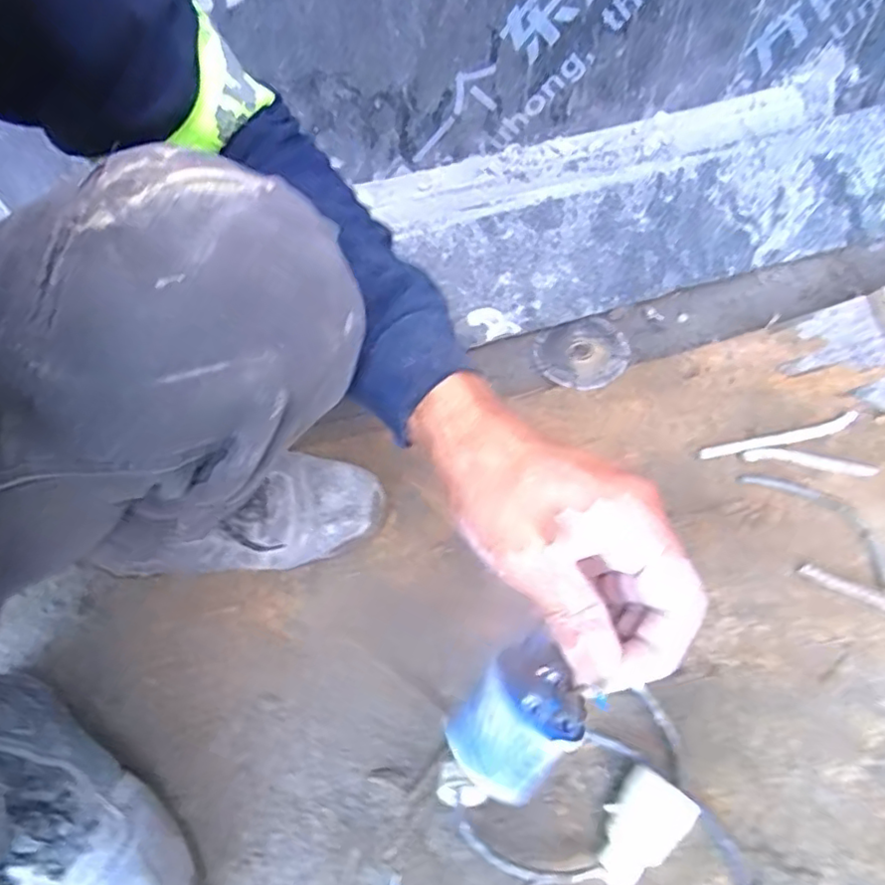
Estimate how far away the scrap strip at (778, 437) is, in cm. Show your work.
Opposite edges: (699, 459), (857, 418)
Real size ≈ 17.0 cm
Size in the image = √((857 − 699)² + (459 − 418)²) = 163 px
Focal length ≈ 610 px
Depth = focal length × real size / size in the image = 610 × 17.0 / 163 = 63.6 cm
